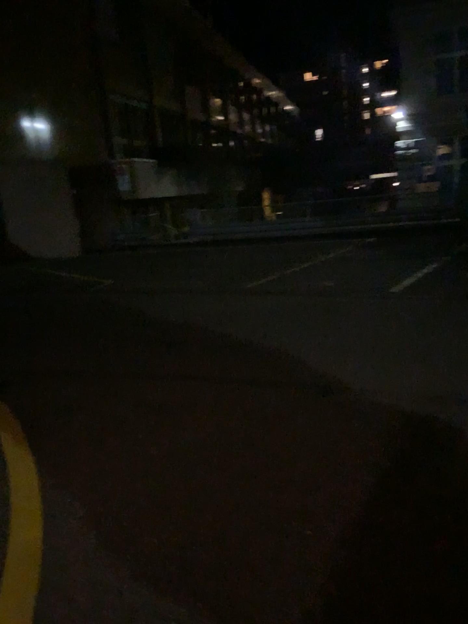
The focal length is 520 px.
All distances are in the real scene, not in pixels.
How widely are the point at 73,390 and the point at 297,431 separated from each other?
2.17 m

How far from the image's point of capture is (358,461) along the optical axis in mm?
2953

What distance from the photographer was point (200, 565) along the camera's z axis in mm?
2172

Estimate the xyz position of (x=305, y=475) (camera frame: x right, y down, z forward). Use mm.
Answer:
(390, 925, 2828)

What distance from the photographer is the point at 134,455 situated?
3184mm

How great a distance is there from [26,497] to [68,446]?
61cm

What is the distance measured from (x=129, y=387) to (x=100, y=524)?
6.71 ft

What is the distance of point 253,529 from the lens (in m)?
2.39

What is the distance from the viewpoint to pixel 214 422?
3619mm

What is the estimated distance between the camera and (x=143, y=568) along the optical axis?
7.15 ft

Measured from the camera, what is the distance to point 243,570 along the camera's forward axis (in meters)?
2.13

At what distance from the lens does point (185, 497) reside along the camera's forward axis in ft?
8.82

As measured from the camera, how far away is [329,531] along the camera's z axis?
2.34 m

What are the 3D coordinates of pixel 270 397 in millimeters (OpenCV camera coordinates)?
(290, 710, 4008)

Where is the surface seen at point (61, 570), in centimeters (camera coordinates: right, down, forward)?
(-73, 112, 219)
